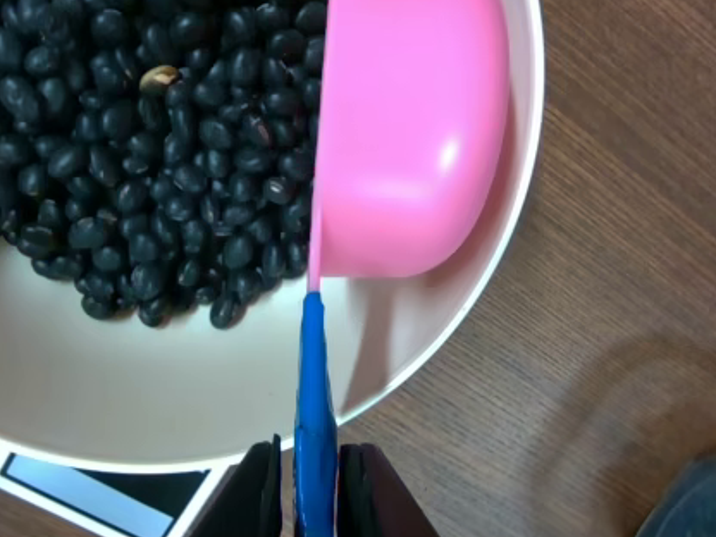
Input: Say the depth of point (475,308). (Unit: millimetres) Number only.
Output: 242
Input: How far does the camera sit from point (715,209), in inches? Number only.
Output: 10.0
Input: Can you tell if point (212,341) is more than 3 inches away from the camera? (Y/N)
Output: Y.
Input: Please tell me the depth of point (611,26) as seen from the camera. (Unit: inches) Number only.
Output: 9.2
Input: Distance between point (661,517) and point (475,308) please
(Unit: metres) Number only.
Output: 0.135
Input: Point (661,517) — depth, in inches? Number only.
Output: 10.5
